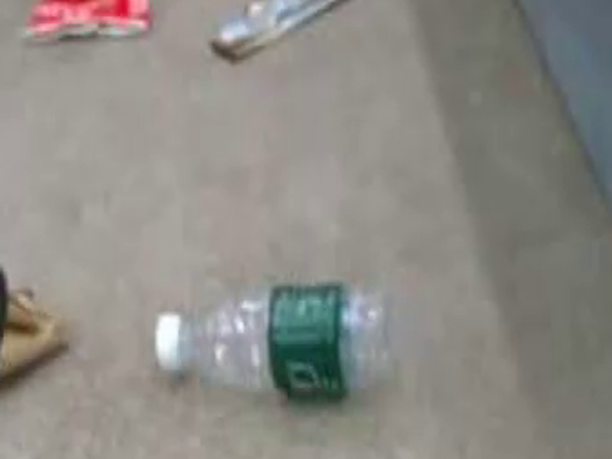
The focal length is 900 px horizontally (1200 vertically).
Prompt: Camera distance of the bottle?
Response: 643 mm

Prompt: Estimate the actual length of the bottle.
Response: 176 mm

